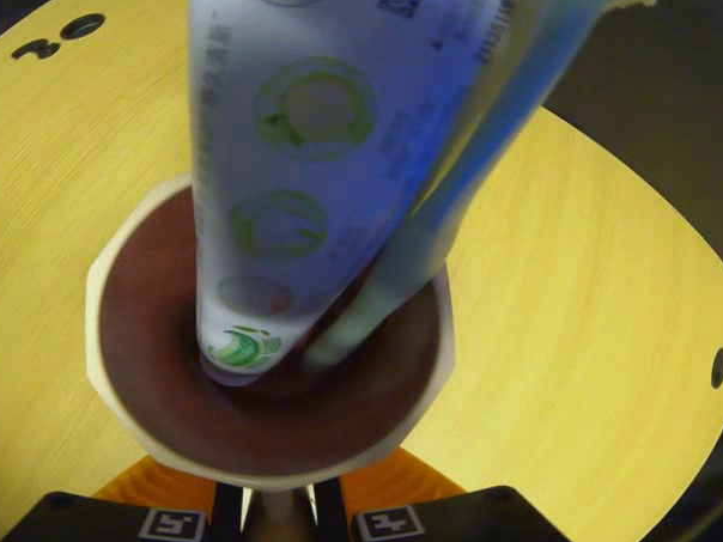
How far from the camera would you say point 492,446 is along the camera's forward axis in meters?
0.225

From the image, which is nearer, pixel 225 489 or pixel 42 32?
pixel 225 489

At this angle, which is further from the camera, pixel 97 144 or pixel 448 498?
pixel 97 144

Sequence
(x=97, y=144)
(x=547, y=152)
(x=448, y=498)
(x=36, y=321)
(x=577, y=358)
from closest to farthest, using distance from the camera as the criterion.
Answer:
(x=448, y=498) → (x=36, y=321) → (x=97, y=144) → (x=577, y=358) → (x=547, y=152)

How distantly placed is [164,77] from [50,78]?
0.125m

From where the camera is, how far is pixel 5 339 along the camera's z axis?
0.561 ft

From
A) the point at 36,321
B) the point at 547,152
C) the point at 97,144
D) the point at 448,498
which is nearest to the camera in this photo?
the point at 448,498

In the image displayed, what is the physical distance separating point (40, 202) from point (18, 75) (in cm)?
19.3

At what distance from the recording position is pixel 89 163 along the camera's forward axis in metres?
0.214

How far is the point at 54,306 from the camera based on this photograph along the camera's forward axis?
18.6 cm

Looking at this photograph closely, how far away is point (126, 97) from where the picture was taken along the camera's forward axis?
9.18 inches

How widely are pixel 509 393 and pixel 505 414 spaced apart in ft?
0.055

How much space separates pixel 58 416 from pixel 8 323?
81 millimetres

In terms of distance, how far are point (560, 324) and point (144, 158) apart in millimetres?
330

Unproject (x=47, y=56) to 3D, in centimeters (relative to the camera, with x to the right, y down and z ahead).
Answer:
(-29.7, -24.1, 22.5)

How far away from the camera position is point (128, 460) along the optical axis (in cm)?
17.5

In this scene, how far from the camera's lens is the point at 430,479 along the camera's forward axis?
0.092m

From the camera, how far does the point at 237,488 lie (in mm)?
84

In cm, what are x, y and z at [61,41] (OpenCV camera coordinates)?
(-29.1, -26.8, 23.3)

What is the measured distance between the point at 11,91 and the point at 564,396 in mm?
563

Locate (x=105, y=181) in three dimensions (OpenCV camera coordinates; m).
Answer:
(-0.173, -0.069, 0.214)

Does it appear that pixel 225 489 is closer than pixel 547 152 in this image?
Yes

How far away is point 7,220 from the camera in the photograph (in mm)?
188
